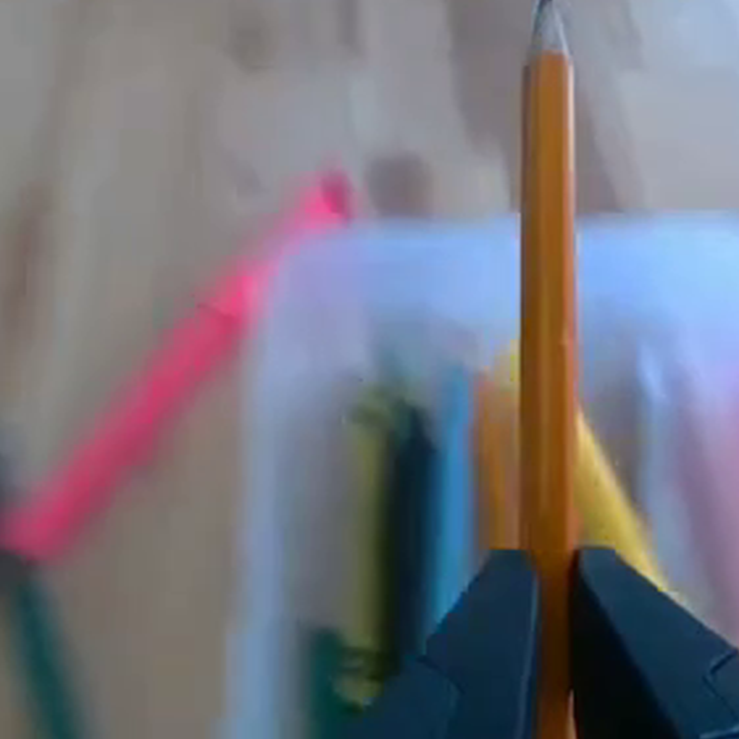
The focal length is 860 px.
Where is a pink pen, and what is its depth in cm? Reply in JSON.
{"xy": [46, 516], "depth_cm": 19.9}
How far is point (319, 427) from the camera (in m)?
0.218
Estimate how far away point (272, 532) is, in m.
0.203
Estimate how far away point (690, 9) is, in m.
0.318
